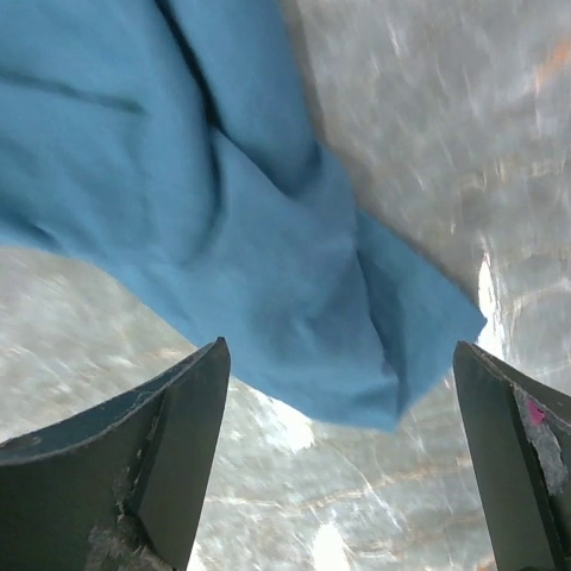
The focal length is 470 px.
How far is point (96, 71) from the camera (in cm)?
22.5
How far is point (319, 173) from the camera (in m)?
0.221
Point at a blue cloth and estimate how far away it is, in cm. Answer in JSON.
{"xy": [143, 145], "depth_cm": 22.3}
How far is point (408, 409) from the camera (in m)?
0.245
